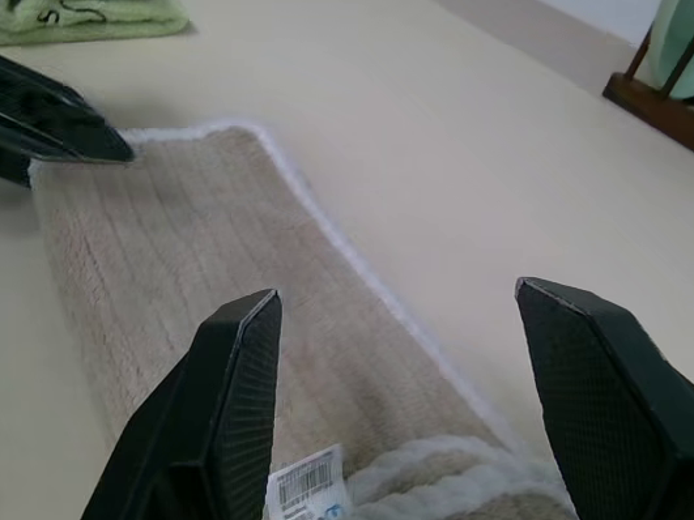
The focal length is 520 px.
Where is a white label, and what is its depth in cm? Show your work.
Pixel: (302, 489)
Edges: (269, 514), (344, 479)
Size in pixels = sqrt((344 - 269)**2 + (514 - 479)**2) = 83 px
Actual size ~ 2.3 cm
Depth = focal length * actual size / size in pixels = 520 * 2.3 / 83 = 14.4 cm
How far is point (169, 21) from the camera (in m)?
0.405
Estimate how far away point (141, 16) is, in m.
0.384
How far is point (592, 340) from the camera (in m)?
0.072
